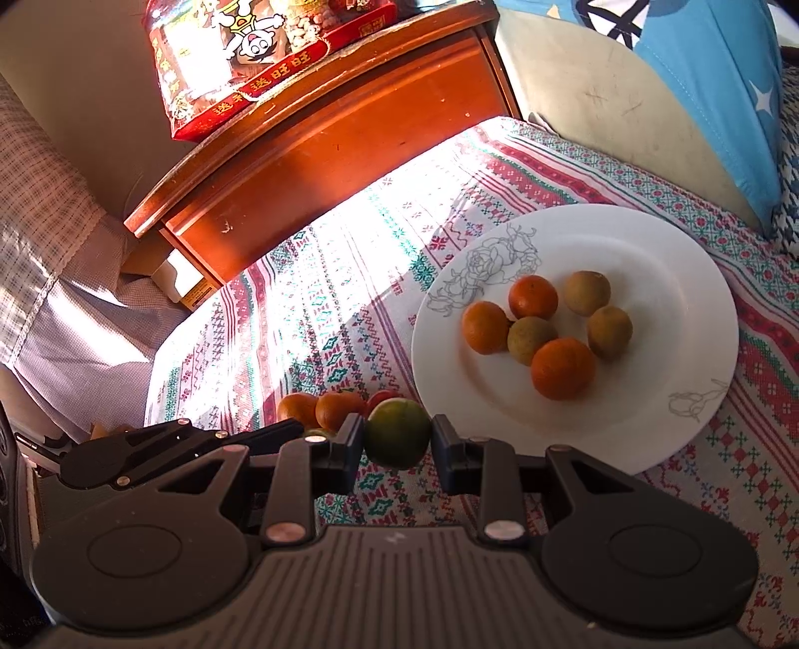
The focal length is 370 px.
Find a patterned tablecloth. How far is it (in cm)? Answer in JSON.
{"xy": [310, 320], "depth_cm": 32.1}
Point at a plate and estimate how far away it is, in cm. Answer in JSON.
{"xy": [664, 280], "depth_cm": 18.0}
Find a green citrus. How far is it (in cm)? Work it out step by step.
Pixel: (397, 433)
Opposite edges: (392, 468), (403, 398)
Size in pixels = √((403 - 392)² + (468 - 398)²) = 71 px
Actual size ≈ 2.6 cm
Depth = focal length × actual size / size in pixels = 370 × 2.6 / 71 = 13.5 cm
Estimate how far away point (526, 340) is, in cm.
18.5
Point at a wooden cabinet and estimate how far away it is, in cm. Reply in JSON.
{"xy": [320, 150], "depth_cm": 36.5}
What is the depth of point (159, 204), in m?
0.336
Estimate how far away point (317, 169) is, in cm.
38.0
